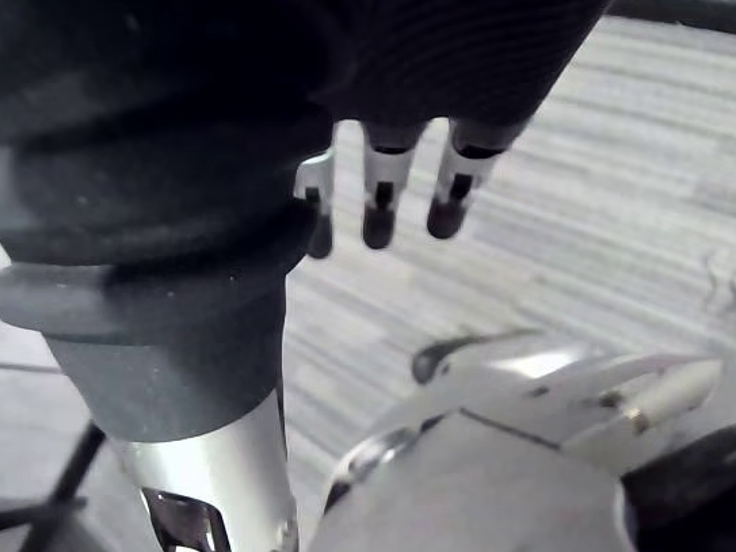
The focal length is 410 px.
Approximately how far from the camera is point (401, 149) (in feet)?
0.415

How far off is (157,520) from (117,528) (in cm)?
79.2

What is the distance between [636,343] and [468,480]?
0.475 meters

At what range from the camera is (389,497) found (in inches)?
5.12

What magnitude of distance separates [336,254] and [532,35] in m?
0.595

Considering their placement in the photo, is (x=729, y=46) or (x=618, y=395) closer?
(x=618, y=395)

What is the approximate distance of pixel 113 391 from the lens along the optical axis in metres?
0.058

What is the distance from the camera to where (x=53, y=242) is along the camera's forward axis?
47mm

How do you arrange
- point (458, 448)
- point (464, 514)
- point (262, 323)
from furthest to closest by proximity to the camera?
1. point (458, 448)
2. point (464, 514)
3. point (262, 323)

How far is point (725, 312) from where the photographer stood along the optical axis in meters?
0.485

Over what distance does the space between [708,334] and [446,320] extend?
0.297 meters

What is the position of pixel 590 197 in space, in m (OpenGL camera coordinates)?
(0.295, 0.104, -0.566)

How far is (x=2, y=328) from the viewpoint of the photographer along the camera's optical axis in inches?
19.97

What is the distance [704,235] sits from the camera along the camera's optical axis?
0.513 m

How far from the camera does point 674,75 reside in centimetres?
57.7

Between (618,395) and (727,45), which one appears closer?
(618,395)

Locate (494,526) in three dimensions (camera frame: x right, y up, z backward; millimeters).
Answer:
(34, -67, -108)

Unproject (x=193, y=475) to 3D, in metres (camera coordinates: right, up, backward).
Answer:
(-0.030, -0.034, -0.066)

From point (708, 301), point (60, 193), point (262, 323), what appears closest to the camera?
point (60, 193)

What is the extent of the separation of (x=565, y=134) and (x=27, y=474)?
976mm

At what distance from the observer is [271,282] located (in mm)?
62

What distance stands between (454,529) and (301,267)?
583 millimetres
